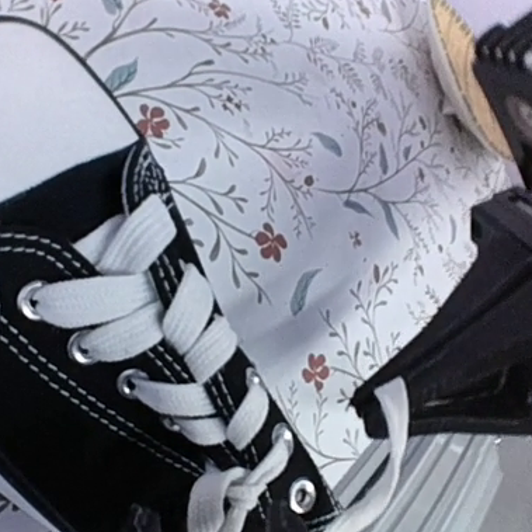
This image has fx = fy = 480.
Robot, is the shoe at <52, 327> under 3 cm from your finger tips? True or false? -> false
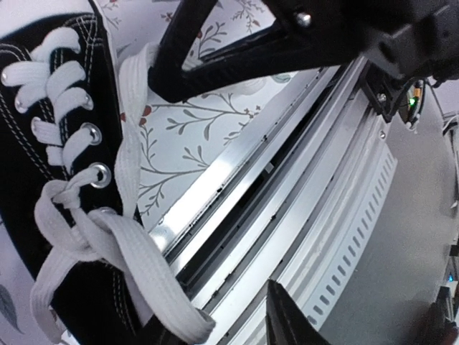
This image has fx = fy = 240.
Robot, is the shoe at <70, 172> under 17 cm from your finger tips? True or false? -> true
